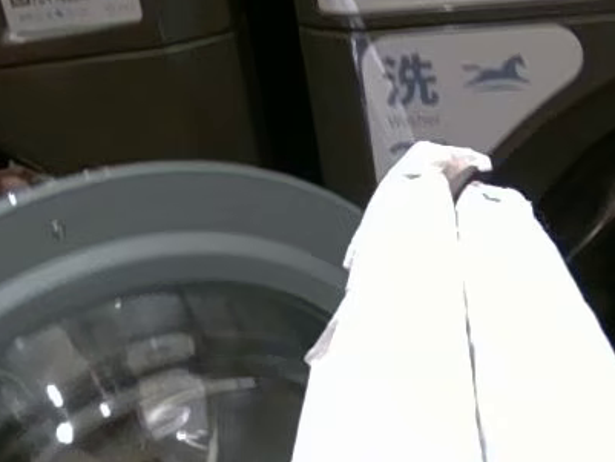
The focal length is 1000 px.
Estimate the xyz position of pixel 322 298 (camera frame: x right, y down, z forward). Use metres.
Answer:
(0.010, 0.044, 0.649)

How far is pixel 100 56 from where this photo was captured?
2.477 ft

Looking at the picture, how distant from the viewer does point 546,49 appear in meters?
0.705

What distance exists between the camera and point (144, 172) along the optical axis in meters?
0.582

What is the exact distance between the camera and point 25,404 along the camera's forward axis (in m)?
0.595

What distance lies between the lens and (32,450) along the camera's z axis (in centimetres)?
60.6

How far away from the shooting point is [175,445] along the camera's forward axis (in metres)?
0.632

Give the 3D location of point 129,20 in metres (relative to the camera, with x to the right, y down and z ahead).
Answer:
(-0.129, -0.152, 0.741)

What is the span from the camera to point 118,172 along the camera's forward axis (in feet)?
1.893

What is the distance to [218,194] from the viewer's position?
608mm

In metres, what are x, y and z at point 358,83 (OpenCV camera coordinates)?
(0.037, -0.108, 0.745)

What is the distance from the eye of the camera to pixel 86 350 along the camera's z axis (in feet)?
1.978
